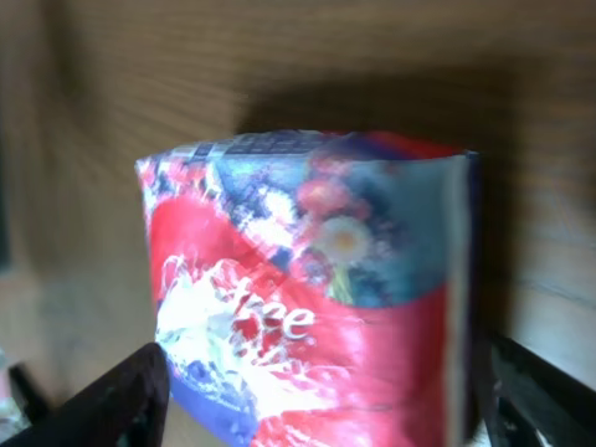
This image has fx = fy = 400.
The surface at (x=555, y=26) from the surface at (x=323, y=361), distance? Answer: 11.2 centimeters
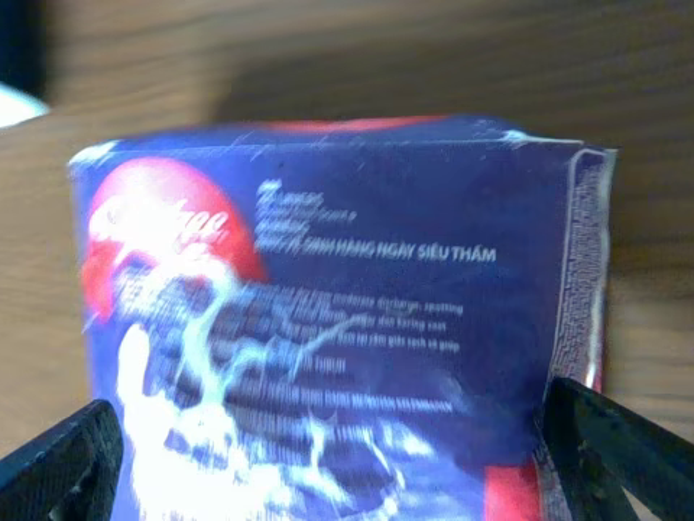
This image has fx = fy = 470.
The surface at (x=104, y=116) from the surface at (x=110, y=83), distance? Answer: 1.3 centimeters
